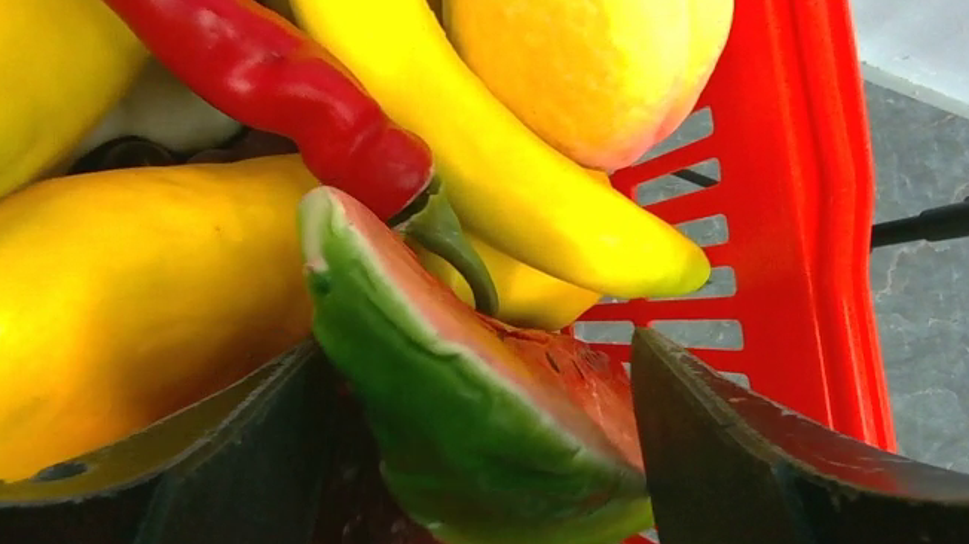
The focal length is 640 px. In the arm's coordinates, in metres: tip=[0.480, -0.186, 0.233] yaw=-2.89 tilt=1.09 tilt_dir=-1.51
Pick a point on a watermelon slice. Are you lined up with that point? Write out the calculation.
Watermelon slice: at (495, 399)
Spot straight below the gripper: (482, 346)
Gap right in the image ≈ -0.012 m (as if seen from straight overhead; perspective puts the point's pixel right of the landing spot)
Gap up in the image ≈ -0.010 m
Image right, in the arm's axes = (cos(yaw), sin(yaw)) = (cos(-2.89), sin(-2.89)) = (-0.969, -0.249)
Image up, in the arm's axes = (-sin(yaw), cos(yaw)) = (0.249, -0.969)
Move = gap right × image right + gap up × image up = -0.012 × (-0.969, -0.249) + (-0.010) × (0.249, -0.969) = (0.009, 0.013) m
Goal = tip + move = (0.480, -0.186) + (0.009, 0.013) = (0.489, -0.173) m
Distance to move = √(0.009² + 0.013²) = 0.016 m
Lined up (within 0.02 m)? 0.016 < 0.02, so yes
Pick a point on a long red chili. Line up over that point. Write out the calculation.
Long red chili: at (259, 70)
Spot straight below the gripper: (482, 346)
Gap right in the image ≈ -0.051 m
Gap up in the image ≈ 0.050 m
Image right, in the arm's axes = (cos(yaw), sin(yaw)) = (cos(-2.89), sin(-2.89)) = (-0.969, -0.249)
Image up, in the arm's axes = (-sin(yaw), cos(yaw)) = (0.249, -0.969)
Move = gap right × image right + gap up × image up = -0.051 × (-0.969, -0.249) + 0.050 × (0.249, -0.969) = (0.062, -0.036) m
Goal = tip + move = (0.480, -0.186) + (0.062, -0.036) = (0.542, -0.222) m
Distance to move = √(0.062² + (-0.036)²) = 0.072 m
Already lined up (within 0.02 m)? 0.072 ≥ 0.02, so no
